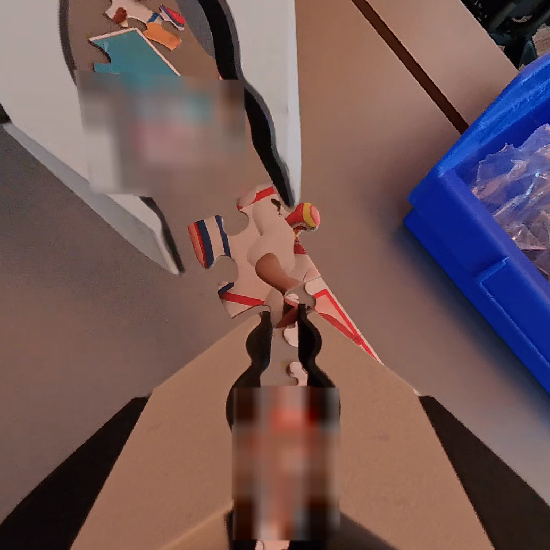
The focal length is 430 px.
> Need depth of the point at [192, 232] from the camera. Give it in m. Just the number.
0.155
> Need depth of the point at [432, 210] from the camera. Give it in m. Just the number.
0.255
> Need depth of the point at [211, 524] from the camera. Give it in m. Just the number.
0.061
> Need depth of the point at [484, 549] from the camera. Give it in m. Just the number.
0.057
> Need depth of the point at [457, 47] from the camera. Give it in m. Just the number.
0.456
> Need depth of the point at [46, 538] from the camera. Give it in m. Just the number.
0.059
